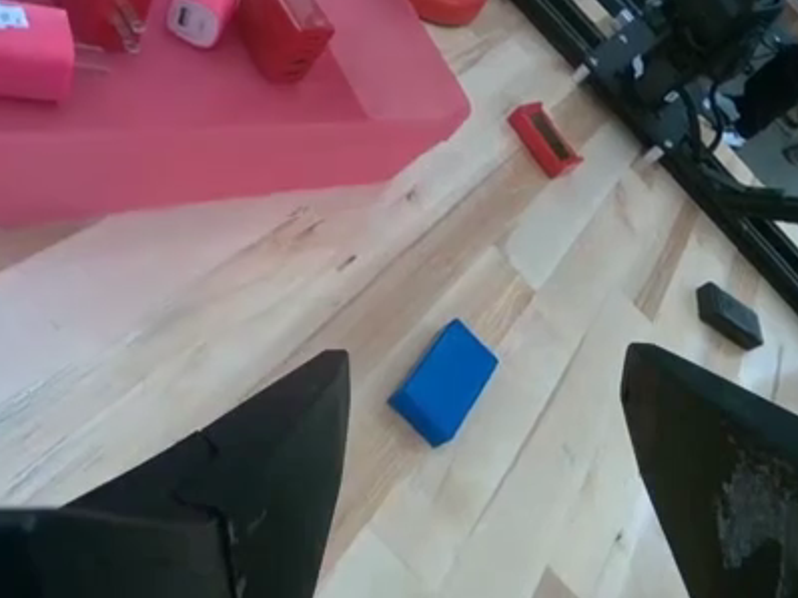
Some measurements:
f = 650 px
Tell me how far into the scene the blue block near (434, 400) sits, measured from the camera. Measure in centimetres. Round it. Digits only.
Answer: 32
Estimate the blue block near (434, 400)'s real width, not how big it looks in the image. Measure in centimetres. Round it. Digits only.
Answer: 3
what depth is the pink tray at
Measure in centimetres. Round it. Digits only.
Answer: 24
